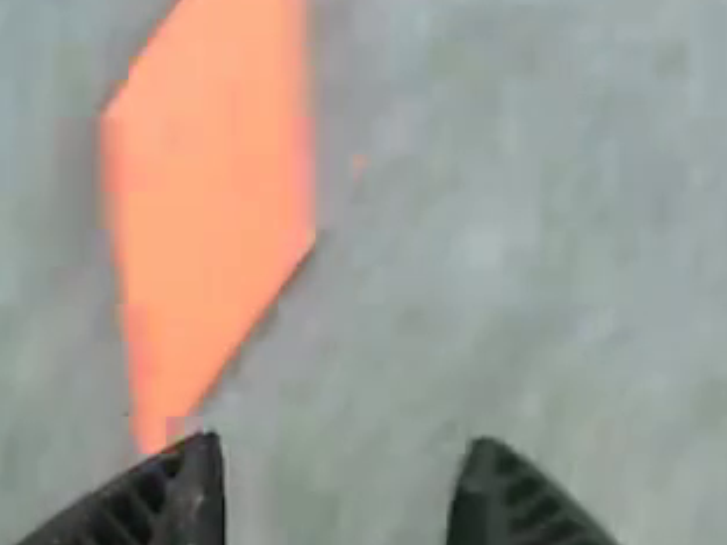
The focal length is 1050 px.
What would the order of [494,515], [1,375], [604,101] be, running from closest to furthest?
1. [494,515]
2. [1,375]
3. [604,101]

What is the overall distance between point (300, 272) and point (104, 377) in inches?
1.28

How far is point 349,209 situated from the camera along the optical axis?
6.17 inches

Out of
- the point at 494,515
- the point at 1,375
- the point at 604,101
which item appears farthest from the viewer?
the point at 604,101

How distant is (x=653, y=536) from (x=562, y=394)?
0.103ft

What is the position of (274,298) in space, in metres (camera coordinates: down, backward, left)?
(0.004, -0.155, 0.013)

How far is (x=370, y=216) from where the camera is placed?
0.518ft

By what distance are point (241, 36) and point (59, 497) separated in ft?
0.233

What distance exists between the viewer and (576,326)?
0.171 metres

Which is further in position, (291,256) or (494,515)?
(291,256)

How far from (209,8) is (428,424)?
71 millimetres

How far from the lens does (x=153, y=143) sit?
0.147 m

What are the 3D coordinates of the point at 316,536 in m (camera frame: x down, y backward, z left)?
(0.041, -0.162, 0.007)

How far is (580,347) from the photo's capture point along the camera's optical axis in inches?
6.75

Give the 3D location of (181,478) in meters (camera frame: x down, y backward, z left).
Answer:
(0.023, -0.118, 0.021)

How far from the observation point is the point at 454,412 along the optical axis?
16.7 cm

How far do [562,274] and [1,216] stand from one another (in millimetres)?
86

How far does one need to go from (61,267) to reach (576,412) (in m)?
0.085

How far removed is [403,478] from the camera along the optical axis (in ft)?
0.543

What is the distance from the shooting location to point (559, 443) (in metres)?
0.173

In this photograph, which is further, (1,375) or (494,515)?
(1,375)

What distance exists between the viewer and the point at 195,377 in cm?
15.3
